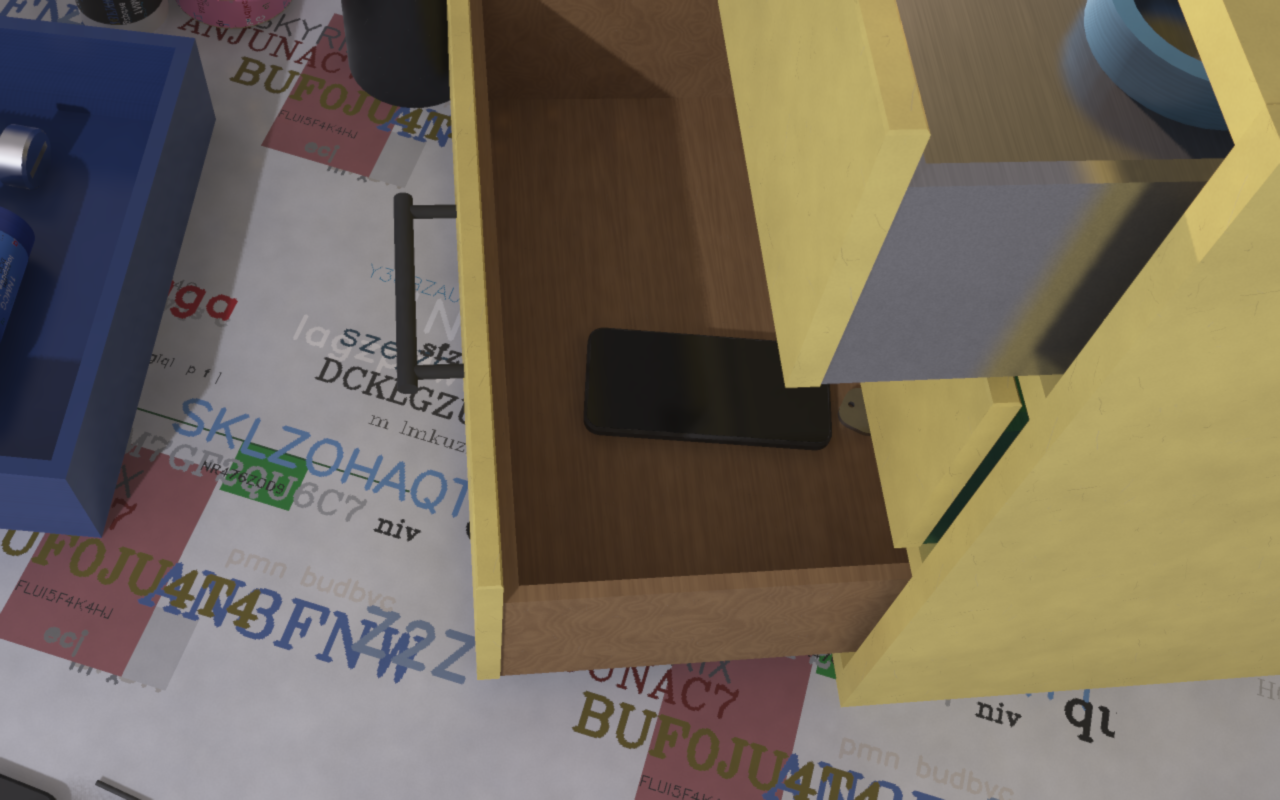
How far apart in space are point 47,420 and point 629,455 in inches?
13.11

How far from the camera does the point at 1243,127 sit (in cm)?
35.0

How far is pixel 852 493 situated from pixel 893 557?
0.04 m

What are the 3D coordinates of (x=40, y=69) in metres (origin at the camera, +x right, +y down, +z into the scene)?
(-0.375, -0.207, 0.848)

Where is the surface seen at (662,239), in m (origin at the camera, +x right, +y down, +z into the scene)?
(0.014, -0.102, 0.861)

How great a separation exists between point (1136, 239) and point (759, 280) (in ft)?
1.49

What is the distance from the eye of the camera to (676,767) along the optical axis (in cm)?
71.9

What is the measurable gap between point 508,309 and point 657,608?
0.25m

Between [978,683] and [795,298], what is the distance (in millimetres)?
365

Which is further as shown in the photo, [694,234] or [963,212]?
[694,234]

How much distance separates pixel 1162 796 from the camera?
73.8 cm

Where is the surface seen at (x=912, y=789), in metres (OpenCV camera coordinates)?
(0.146, 0.208, 0.726)

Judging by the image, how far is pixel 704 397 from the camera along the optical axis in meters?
0.80

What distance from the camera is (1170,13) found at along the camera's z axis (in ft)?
1.86

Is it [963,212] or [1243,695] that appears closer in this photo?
[963,212]

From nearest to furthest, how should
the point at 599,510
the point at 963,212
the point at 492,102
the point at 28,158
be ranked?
the point at 963,212 → the point at 599,510 → the point at 28,158 → the point at 492,102

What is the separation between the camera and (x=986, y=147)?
522 millimetres

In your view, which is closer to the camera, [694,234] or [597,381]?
[597,381]

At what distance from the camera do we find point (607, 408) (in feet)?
2.59

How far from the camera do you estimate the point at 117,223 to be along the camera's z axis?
84.4 cm

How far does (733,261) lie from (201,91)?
0.35 metres

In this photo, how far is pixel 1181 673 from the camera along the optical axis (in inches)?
29.71

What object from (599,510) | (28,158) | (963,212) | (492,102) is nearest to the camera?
(963,212)
